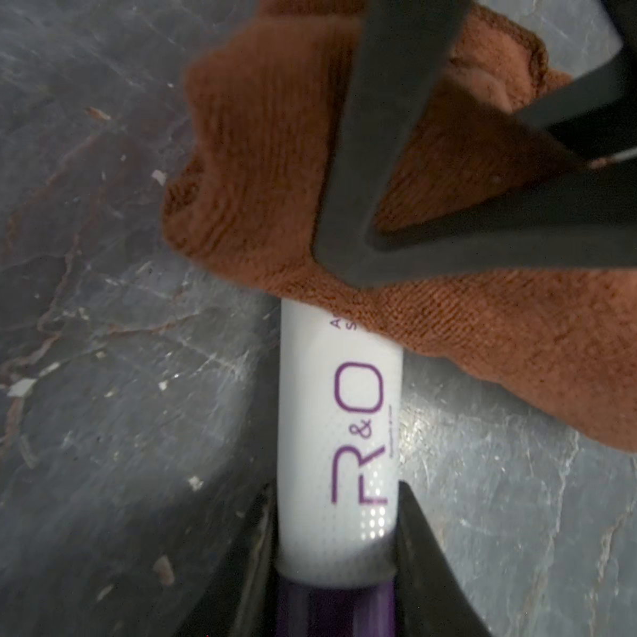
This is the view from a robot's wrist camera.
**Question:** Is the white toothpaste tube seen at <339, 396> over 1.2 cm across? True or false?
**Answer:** true

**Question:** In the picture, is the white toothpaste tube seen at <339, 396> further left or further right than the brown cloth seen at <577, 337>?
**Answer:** left

